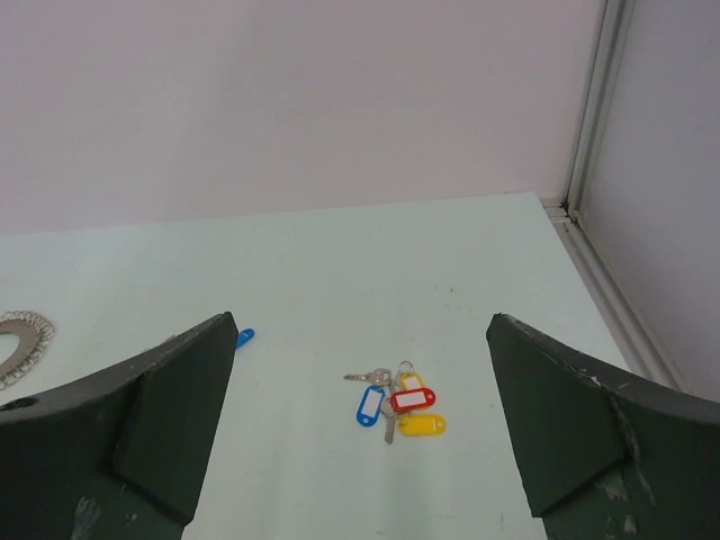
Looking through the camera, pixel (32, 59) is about 62.2 cm away.
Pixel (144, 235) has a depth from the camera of 77.1 cm.
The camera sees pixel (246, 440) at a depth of 45.3 cm.
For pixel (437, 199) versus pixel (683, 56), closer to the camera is pixel (683, 56).
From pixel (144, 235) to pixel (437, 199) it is 51.7 cm.
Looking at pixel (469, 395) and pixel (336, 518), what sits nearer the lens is pixel (336, 518).
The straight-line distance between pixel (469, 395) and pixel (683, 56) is 42.7 cm.
